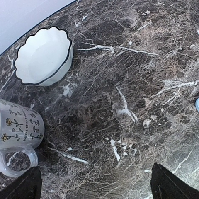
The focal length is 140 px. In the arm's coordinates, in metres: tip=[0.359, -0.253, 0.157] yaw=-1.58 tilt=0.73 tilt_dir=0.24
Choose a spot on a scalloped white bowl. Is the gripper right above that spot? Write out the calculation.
Scalloped white bowl: pixel (45, 56)
Where the gripper would land: (114, 154)
Error right in the picture ≈ -0.142 m
Error up in the picture ≈ 0.206 m
Picture right, in the arm's axes = (cos(yaw), sin(yaw)) = (cos(-1.58), sin(-1.58)) = (-0.009, -1.000)
Picture up, in the arm's axes = (-sin(yaw), cos(yaw)) = (1.000, -0.009)
Move = error right * picture right + error up * picture up = -0.142 * (-0.009, -1.000) + 0.206 * (1.000, -0.009) = (0.207, 0.140) m
New position = tip + move = (0.359, -0.253) + (0.207, 0.140) = (0.566, -0.113) m
Distance to move = sqrt(0.207^2 + 0.140^2) = 0.250 m
Lined up (within 0.02 m)? 0.250 >= 0.02, so no
